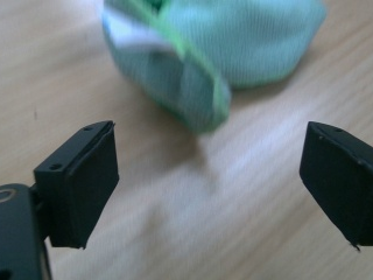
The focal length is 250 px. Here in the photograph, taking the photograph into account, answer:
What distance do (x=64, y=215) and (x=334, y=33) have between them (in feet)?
0.726

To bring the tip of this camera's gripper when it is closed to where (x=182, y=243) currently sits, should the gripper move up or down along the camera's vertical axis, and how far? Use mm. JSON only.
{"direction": "down", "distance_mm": 45}

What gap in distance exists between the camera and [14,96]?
183 millimetres

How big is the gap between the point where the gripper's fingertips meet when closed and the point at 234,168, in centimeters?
3.7

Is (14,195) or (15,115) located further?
(15,115)

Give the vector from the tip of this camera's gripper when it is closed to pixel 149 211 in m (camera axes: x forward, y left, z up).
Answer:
(0.024, 0.033, -0.031)

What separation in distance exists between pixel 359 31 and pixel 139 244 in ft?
0.726

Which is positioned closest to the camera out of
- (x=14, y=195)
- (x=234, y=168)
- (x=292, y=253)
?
(x=14, y=195)

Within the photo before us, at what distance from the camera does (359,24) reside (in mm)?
197

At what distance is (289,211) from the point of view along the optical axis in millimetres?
132

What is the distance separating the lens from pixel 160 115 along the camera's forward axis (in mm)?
167

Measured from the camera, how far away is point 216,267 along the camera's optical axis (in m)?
0.122

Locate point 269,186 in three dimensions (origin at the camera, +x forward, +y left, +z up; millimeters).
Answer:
(139, -46, -26)

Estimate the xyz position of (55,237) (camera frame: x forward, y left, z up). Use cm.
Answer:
(7.3, 3.7, -2.8)

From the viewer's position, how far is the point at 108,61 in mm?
194

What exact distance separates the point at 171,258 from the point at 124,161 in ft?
0.200

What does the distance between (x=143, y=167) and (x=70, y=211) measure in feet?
0.261

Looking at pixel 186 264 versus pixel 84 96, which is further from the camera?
pixel 84 96

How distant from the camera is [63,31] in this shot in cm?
21.5

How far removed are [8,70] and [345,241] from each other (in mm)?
250

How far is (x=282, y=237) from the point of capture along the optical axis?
126mm

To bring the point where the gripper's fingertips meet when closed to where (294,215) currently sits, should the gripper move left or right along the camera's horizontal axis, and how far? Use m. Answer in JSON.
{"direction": "right", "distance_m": 0.044}

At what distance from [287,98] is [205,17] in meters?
0.075

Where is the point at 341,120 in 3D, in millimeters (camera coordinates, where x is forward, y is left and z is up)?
(156, -98, 12)

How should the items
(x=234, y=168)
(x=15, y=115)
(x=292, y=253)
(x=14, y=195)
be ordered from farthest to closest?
(x=15, y=115)
(x=234, y=168)
(x=292, y=253)
(x=14, y=195)

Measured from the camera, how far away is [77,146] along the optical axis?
8.1cm
